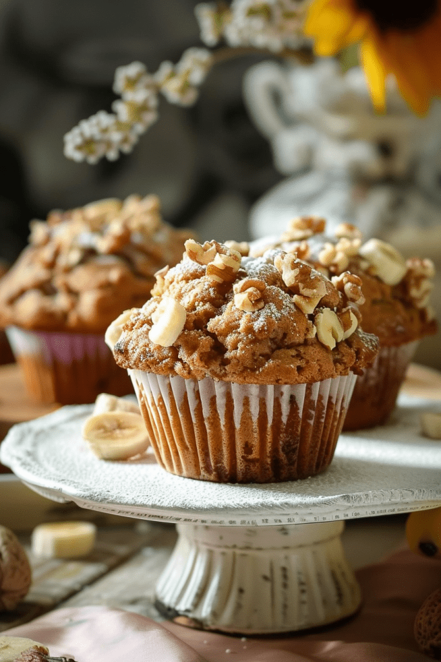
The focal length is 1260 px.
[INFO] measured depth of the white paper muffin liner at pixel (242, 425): 40.7 centimeters
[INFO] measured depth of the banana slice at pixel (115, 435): 44.1 centimeters
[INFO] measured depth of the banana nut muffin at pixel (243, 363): 39.2 centimeters
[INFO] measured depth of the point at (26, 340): 58.2 centimeters
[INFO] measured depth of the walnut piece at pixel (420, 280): 47.8 centimeters
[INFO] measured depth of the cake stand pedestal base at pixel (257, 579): 42.7 centimeters
